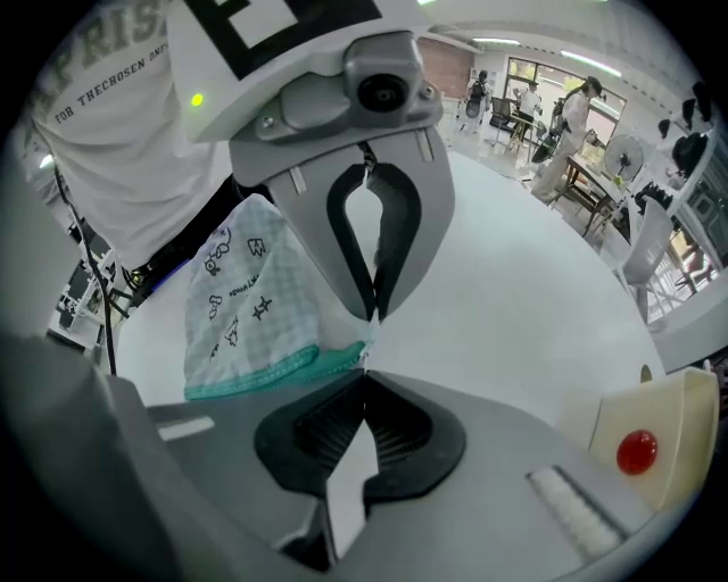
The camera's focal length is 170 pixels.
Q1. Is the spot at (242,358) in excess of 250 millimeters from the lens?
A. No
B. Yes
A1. A.

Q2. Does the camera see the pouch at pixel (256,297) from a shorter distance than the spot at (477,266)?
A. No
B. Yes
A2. B.

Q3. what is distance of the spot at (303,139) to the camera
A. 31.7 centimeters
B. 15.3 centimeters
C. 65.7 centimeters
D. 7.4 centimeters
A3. D.

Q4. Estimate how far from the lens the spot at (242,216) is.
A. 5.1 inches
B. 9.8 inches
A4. A.

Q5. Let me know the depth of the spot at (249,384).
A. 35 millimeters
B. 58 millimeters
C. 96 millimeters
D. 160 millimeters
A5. C.

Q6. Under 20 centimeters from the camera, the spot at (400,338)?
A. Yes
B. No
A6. A.

